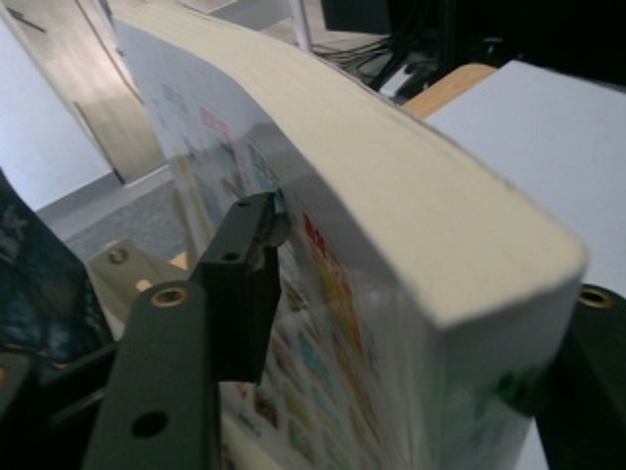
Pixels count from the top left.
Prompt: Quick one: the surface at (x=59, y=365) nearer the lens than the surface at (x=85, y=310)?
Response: Yes.

